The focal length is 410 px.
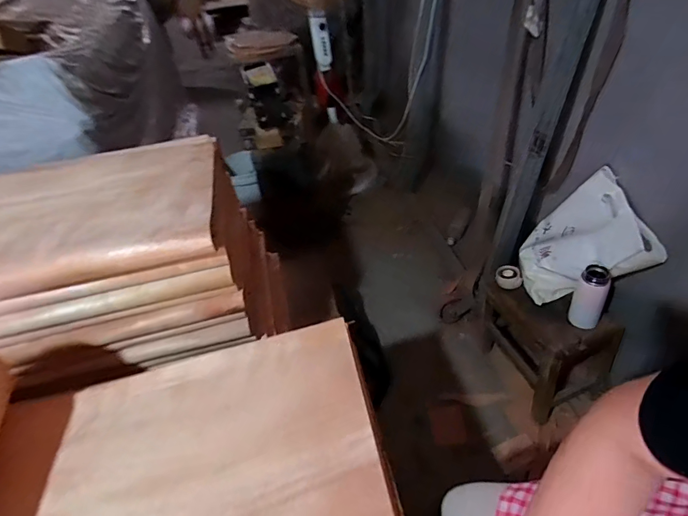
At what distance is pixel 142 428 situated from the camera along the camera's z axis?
0.669 metres

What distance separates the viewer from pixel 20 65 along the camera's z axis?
1498 millimetres

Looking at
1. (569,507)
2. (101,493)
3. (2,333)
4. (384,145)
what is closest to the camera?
(569,507)

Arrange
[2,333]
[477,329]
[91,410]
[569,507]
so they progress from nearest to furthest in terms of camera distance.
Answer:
[569,507]
[91,410]
[2,333]
[477,329]

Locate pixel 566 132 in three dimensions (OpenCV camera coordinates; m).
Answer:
(0.580, -0.328, 1.026)

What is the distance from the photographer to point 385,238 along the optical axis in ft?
6.012

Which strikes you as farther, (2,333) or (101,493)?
(2,333)

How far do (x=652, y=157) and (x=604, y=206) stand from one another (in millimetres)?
226

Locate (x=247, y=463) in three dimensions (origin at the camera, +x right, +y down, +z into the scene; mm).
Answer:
(-137, 295, 601)

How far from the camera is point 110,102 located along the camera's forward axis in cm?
172.3

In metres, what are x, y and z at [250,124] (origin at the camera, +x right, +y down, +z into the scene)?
(-0.332, -0.481, 1.507)

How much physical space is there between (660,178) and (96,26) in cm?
237.9

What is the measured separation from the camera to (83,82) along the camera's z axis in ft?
5.269

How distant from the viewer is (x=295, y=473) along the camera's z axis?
1.886ft

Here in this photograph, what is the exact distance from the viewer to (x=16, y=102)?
60.54 inches

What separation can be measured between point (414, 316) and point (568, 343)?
0.593 metres

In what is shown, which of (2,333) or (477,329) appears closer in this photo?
(2,333)

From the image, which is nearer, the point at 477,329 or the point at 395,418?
the point at 395,418

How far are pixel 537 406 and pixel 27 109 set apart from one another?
1.947 meters

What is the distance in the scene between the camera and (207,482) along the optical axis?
1.931 feet

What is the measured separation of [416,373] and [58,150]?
5.031 ft

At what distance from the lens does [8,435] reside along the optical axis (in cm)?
67.1

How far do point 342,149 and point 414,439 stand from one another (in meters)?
1.421
